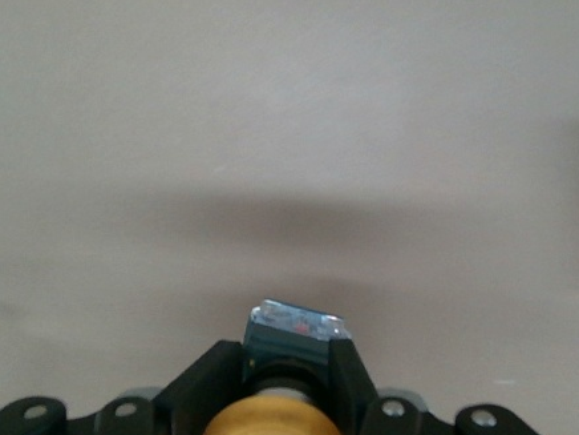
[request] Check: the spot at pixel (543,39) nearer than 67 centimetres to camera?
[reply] Yes
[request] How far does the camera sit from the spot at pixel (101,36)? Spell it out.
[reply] Thirty-one centimetres
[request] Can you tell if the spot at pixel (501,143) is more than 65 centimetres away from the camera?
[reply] No
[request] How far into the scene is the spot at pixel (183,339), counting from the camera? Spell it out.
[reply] Thirty-four centimetres
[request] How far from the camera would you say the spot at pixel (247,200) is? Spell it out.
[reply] Thirty-two centimetres
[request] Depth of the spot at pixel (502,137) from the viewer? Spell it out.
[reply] Thirty-one centimetres
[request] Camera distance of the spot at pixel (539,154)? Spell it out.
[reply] Thirty-one centimetres
